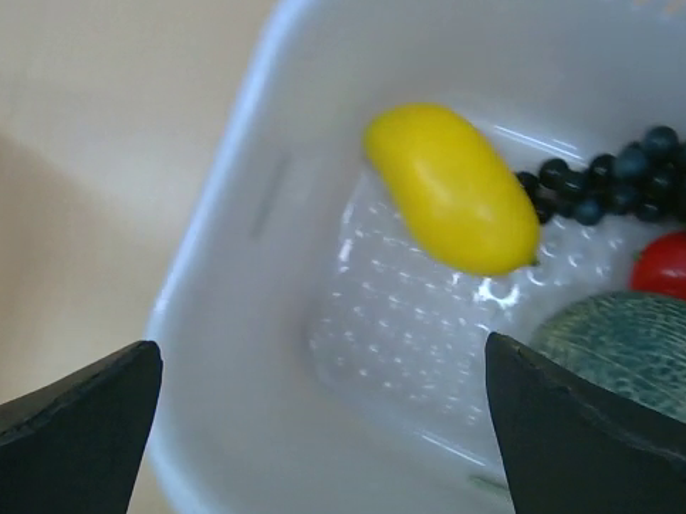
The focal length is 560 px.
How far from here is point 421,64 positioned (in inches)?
11.81

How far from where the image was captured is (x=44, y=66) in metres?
0.406

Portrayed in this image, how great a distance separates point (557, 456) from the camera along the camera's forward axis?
0.100 metres

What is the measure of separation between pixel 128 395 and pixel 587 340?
206mm

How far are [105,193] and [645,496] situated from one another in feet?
1.296

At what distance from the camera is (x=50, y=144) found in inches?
15.95

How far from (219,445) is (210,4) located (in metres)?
0.293

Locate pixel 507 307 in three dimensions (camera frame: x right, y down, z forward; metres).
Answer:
(0.102, 0.031, 0.347)

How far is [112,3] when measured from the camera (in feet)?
1.306

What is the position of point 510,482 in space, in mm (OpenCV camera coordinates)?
(39, 52, 127)

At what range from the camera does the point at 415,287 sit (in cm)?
35.7

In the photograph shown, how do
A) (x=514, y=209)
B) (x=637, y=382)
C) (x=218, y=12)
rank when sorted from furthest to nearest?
(x=218, y=12) > (x=514, y=209) > (x=637, y=382)

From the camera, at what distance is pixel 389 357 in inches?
14.14

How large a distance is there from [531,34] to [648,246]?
141 mm

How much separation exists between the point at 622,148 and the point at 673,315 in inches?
4.26

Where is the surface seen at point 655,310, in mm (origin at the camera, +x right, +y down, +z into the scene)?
(143, 24, 254)

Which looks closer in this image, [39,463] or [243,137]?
[39,463]

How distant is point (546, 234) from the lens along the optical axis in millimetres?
344

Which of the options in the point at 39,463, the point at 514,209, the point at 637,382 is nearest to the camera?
the point at 39,463

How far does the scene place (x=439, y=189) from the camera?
30.3 cm

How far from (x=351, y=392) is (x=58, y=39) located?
32.5cm
